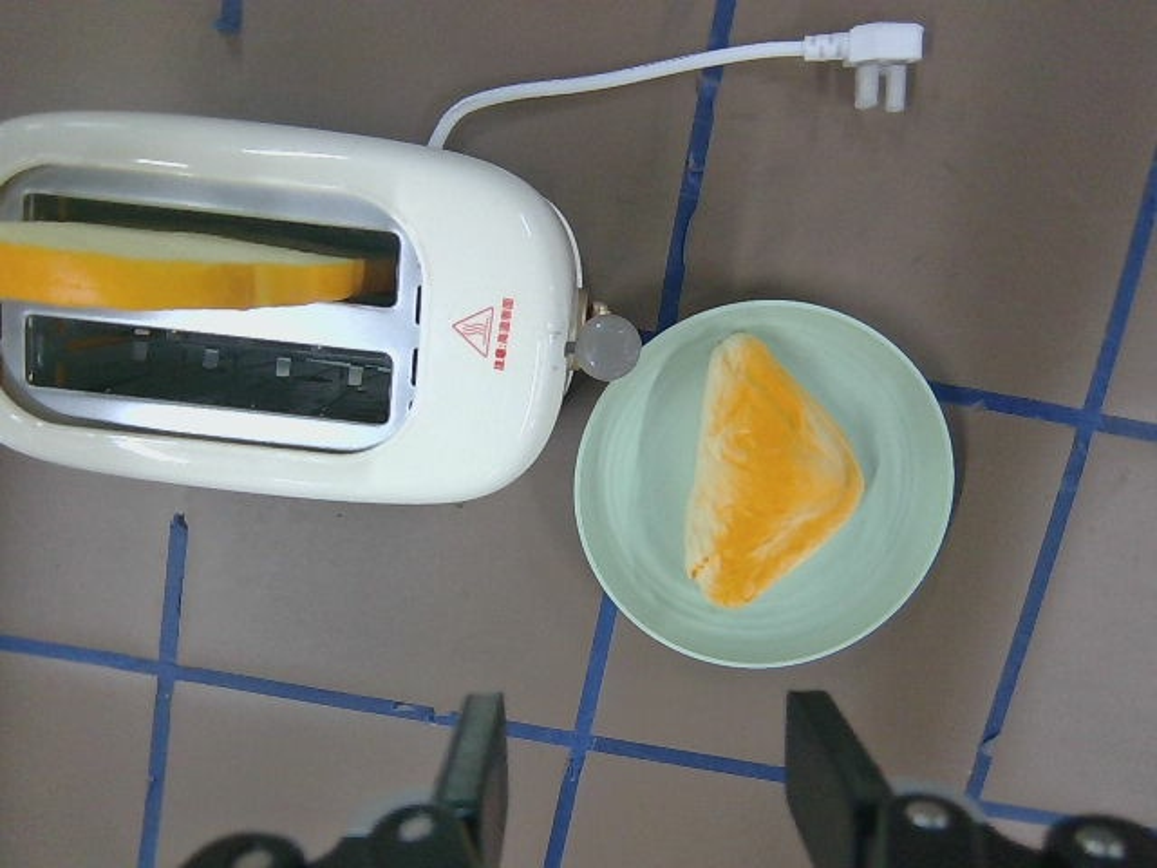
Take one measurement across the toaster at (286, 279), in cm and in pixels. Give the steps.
True size ≈ 12.6 cm
Opposite edges: (267, 493), (301, 129)
Size in the image = sqrt((301 - 267)^2 + (493 - 129)^2) = 366 px
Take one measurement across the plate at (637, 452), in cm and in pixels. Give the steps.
True size ≈ 19.6 cm
Opposite edges: (631, 618), (898, 350)
Size in the image = sqrt((898 - 631)^2 + (618 - 350)^2) = 378 px
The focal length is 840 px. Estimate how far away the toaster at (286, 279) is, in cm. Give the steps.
Depth = focal length * true size / size in the image = 840 * 12.6 / 366 = 28.9 cm
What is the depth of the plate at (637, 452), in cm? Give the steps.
Depth = focal length * true size / size in the image = 840 * 19.6 / 378 = 43.6 cm
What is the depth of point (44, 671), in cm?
48.1
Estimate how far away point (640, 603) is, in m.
0.458
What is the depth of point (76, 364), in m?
0.313
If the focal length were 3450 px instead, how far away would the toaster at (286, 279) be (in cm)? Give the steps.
Depth = focal length * true size / size in the image = 3450 * 12.6 / 366 = 118.8 cm
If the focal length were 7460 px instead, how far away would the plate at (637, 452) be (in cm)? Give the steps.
Depth = focal length * true size / size in the image = 7460 * 19.6 / 378 = 386.8 cm
